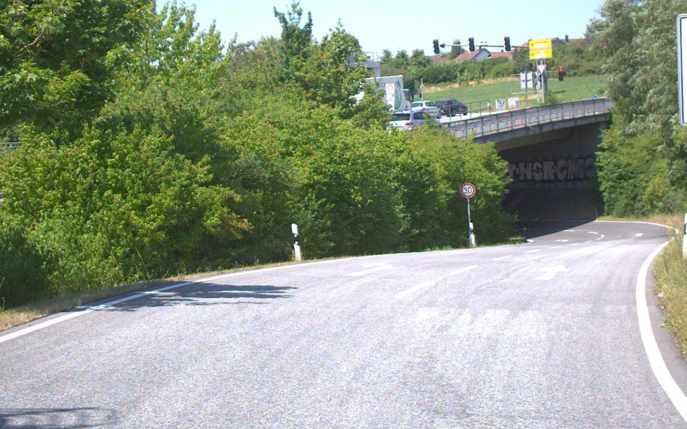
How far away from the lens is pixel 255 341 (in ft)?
42.3

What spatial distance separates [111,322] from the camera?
46.3 ft

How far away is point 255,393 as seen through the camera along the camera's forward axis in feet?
32.5

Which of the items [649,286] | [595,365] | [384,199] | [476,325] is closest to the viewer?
[595,365]

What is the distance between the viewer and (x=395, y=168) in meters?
40.9

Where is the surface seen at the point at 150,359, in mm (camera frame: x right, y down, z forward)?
(-1605, 1199, 11403)

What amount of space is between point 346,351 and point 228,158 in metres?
17.1

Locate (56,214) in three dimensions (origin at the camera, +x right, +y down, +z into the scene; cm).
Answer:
(-489, 1, 2341)

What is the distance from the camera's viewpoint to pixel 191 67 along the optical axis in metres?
35.8

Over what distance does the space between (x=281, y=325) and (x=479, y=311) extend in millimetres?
3205

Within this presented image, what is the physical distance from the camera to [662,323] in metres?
15.5

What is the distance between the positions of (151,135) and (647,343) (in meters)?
14.2

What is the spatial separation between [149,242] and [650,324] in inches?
462

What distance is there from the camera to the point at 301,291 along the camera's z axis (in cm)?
1902

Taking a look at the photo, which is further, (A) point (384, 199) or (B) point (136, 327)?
(A) point (384, 199)

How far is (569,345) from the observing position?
1307 cm

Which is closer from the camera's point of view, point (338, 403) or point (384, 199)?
point (338, 403)

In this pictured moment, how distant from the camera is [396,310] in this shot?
16.5 metres

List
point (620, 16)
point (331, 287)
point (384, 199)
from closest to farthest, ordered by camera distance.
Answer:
point (331, 287) → point (384, 199) → point (620, 16)

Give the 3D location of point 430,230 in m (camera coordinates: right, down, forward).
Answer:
(2.96, 0.55, 46.78)

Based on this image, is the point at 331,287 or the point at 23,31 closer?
the point at 23,31

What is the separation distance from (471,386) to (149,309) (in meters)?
6.11

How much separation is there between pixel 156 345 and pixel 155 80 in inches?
951
